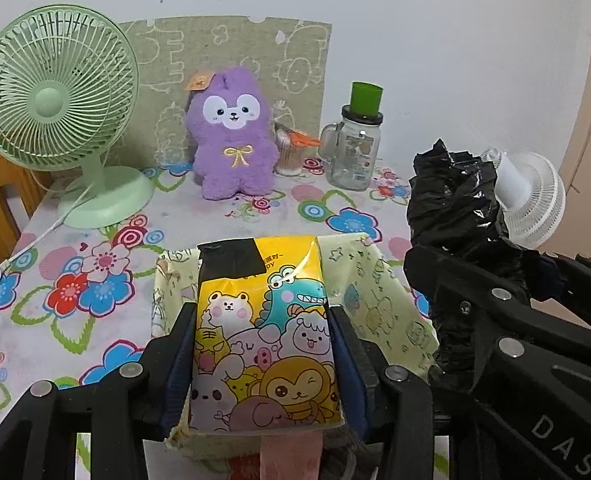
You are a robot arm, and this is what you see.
When the yellow cartoon pack near (264,333) and the pink pack near (289,468) are compared by distance to the camera, the closer is the yellow cartoon pack.
The segment joining the green fan near (58,104) and the spot at (188,340) has a length of 12 inches.
The vector from the pale yellow box near (378,297) to the pink pack near (289,468) has a length of 6 inches.
The direct distance between the spot at (459,180) and the yellow cartoon pack near (264,333) works out to 4 inches.
